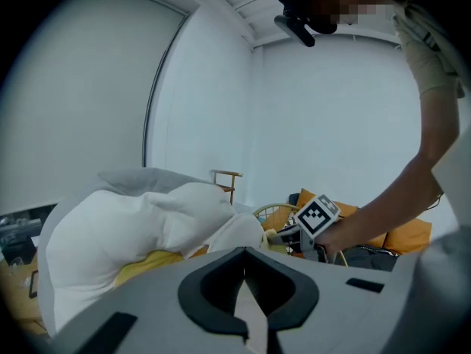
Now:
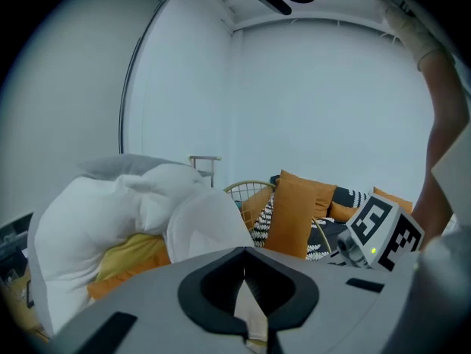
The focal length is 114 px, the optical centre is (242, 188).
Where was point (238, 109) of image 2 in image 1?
[260, 126]
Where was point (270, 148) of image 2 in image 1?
[291, 166]
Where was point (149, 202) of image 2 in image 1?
[173, 221]
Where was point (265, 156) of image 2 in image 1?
[285, 174]
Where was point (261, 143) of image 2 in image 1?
[282, 160]
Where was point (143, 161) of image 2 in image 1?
[169, 177]
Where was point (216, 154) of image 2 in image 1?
[237, 170]
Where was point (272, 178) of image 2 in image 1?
[291, 196]
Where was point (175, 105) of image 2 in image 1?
[199, 120]
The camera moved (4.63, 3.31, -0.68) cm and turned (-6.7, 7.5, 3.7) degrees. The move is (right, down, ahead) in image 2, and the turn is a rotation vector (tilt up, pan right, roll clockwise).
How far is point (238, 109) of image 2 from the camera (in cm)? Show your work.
Match in image 1: (260, 126)
Lens distortion: too large to triangulate
Depth ≈ 127.2 cm
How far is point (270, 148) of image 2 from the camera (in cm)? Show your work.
Match in image 1: (291, 166)
Lens distortion: small
Corrected for the turn = (291, 166) rotated by (6.7, -7.5, -3.7) degrees = (273, 150)
Shift in x = 273 − 270 = 3 px, too small to triangulate
Depth ≈ 125.1 cm
